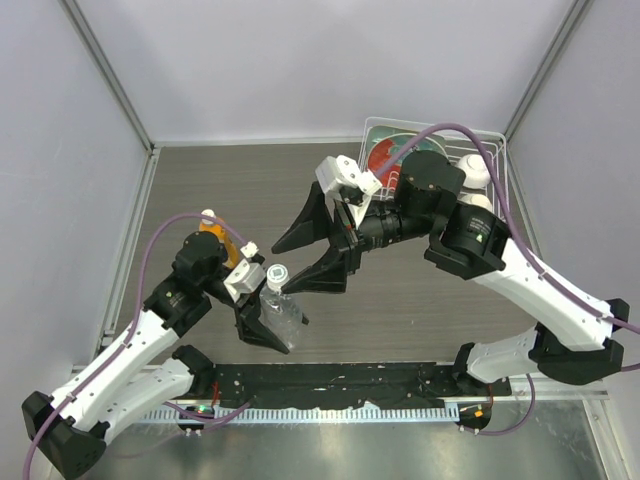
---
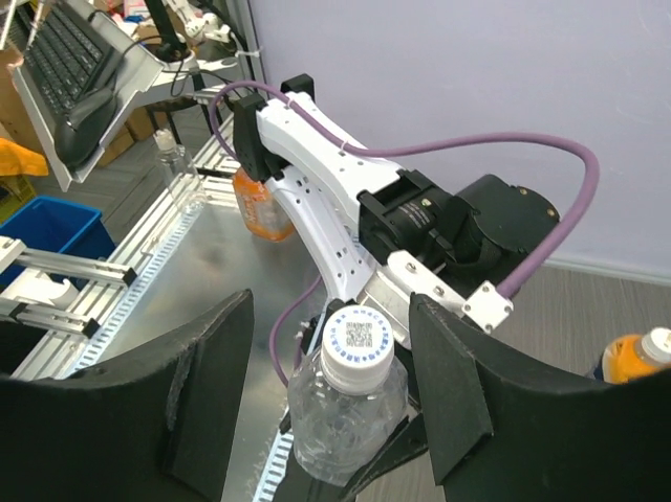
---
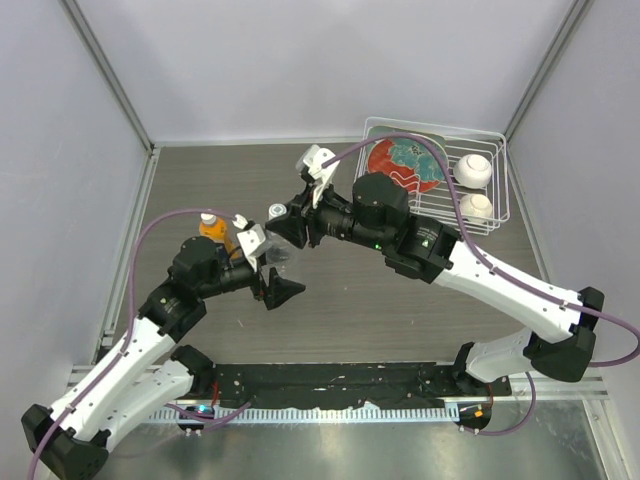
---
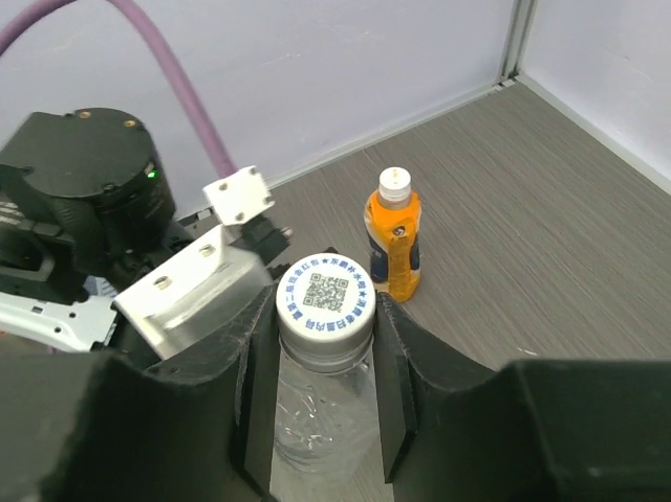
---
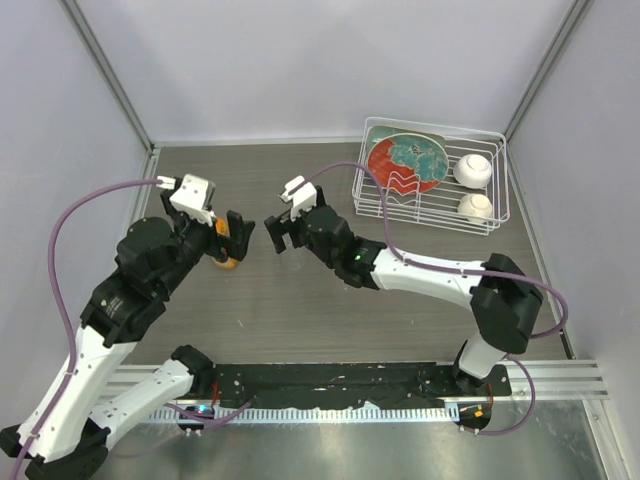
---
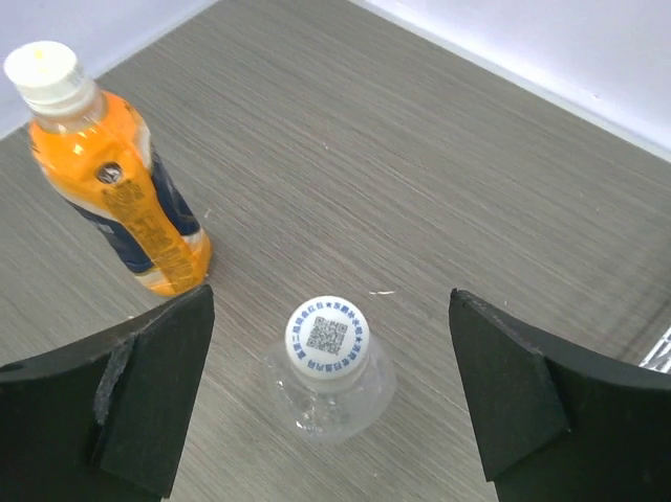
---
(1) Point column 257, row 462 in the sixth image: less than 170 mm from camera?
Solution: Nope.
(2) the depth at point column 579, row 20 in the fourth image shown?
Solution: Around 652 mm.
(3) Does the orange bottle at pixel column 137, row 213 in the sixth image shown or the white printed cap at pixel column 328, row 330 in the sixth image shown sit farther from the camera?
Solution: the orange bottle
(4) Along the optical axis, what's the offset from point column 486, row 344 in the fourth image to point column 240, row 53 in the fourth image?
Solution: The gap is 77 mm.
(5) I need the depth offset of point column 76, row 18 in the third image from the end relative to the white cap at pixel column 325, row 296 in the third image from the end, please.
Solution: Roughly 359 mm.
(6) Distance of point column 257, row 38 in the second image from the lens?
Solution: Roughly 649 mm.
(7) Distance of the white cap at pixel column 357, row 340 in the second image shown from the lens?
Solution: Somewhere near 167 mm.
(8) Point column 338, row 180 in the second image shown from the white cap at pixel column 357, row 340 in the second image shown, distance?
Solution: Close to 226 mm.
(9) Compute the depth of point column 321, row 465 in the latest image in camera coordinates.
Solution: Around 305 mm.
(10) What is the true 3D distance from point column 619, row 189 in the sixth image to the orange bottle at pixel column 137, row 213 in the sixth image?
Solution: I'd say 460 mm.
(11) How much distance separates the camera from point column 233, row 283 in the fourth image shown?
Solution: 145 mm.
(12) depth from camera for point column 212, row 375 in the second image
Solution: That's 99 mm.
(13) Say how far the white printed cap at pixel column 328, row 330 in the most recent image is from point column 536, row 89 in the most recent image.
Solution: Roughly 505 mm.
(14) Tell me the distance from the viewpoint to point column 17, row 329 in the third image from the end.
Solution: Depth: 382 mm.
